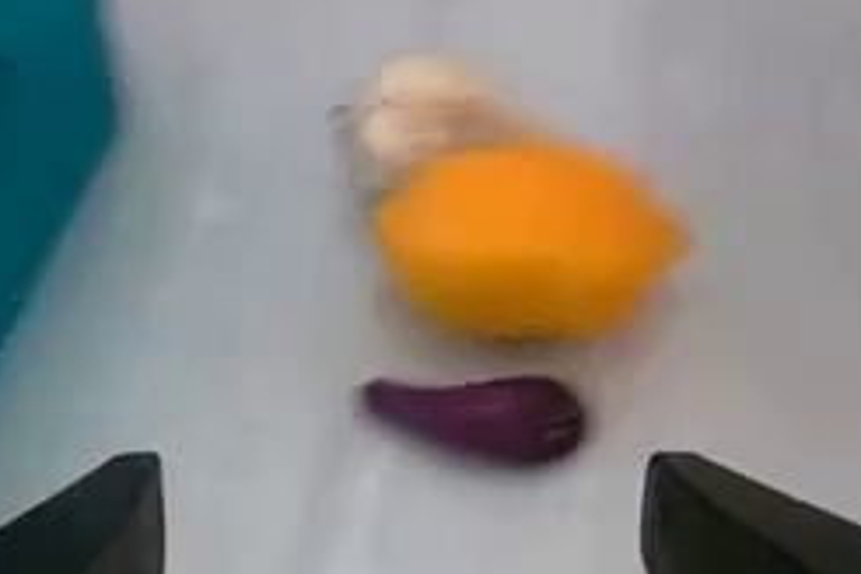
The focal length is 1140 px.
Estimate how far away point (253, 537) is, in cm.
29.6
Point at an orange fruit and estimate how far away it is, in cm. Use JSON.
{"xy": [526, 239], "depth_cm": 27.3}
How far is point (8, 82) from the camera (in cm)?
37.3
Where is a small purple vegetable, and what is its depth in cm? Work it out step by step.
Location: (474, 414)
Edges: (383, 421), (586, 421)
Size in the image = 586 - 383 = 203 px
True size ≈ 5.1 cm
Depth = focal length × true size / size in the image = 1140 × 5.1 / 203 = 28.6 cm
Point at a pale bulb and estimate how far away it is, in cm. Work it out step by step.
Location: (411, 113)
Edges: (353, 136), (489, 88)
Size in the image = √((489 - 353)² + (136 - 88)²) = 144 px
True size ≈ 3.9 cm
Depth = focal length × true size / size in the image = 1140 × 3.9 / 144 = 30.9 cm
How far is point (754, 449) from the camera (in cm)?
28.5
